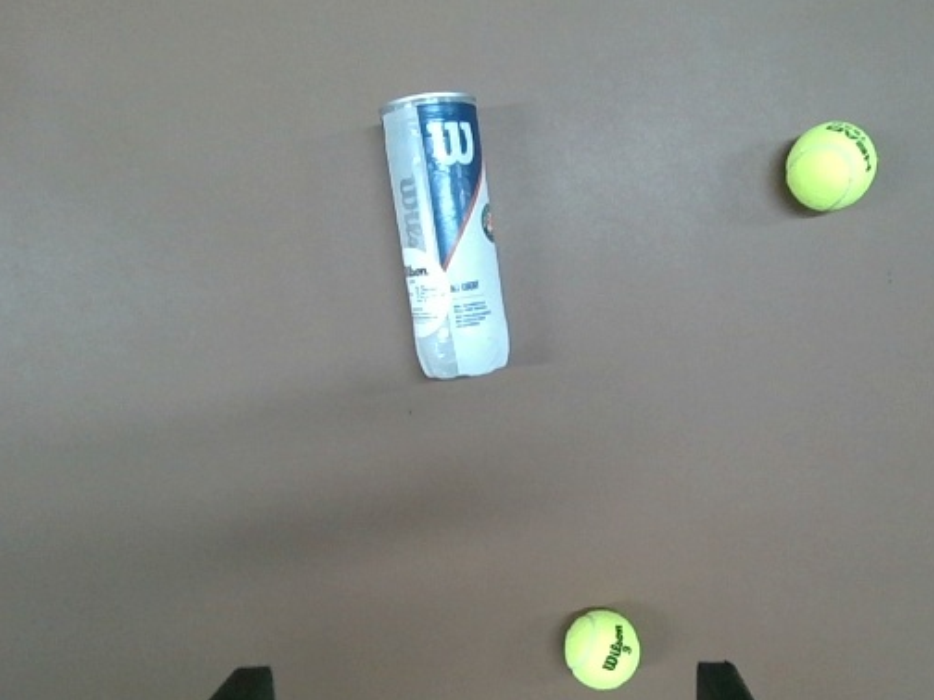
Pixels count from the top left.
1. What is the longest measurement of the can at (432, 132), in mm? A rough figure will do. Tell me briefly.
Around 206 mm, longest side.
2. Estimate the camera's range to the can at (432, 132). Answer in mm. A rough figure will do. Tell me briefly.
Looks like 512 mm.
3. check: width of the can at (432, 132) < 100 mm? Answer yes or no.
Yes.
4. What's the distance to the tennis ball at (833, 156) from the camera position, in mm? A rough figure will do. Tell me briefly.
The depth is 541 mm.
